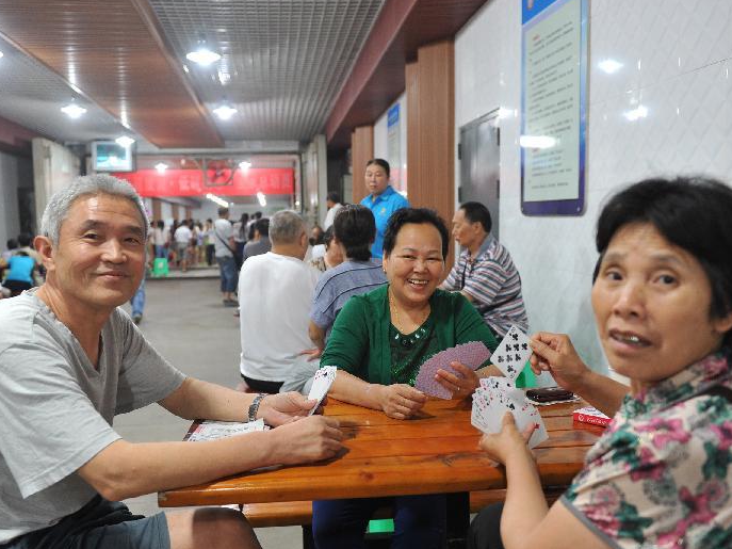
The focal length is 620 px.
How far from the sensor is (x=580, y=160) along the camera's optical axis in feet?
10.4

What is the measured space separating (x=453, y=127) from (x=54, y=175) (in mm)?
10951

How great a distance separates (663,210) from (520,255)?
3.22 metres

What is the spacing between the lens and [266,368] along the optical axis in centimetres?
319

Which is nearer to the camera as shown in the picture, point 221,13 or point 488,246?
point 488,246

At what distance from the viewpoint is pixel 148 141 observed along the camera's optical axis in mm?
13248

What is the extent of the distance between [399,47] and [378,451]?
488 cm

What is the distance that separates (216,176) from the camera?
17.4 meters

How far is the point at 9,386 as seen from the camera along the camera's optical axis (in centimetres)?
120

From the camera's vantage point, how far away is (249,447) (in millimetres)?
1282

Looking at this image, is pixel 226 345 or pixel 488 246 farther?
pixel 226 345

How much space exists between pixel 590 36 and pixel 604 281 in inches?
96.3

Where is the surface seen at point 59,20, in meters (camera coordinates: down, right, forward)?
(-2.18, -2.64, 5.36)

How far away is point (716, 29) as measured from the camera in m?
2.15

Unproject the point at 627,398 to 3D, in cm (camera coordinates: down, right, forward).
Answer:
(21, 43, 104)

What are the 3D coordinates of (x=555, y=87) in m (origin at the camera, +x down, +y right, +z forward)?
(-1.01, 1.03, 3.41)

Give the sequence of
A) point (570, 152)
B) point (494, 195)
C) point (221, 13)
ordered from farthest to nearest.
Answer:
point (221, 13) → point (494, 195) → point (570, 152)

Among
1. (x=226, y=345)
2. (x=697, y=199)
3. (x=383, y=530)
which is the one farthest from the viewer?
(x=226, y=345)

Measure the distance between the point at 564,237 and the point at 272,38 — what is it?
4.49 meters

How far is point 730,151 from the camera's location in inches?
82.9

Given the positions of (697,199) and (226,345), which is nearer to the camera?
(697,199)

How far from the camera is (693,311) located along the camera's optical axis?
0.93 metres

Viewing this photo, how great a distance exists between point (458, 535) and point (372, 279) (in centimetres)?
154
